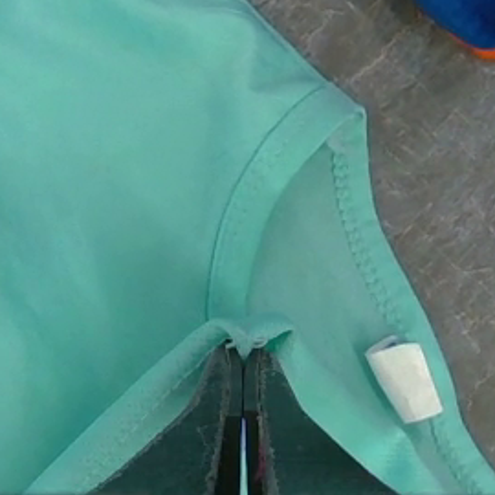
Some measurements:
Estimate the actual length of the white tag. It comes to about 29 mm.
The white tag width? 16 mm or so.
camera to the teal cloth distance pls About 226 mm from the camera.
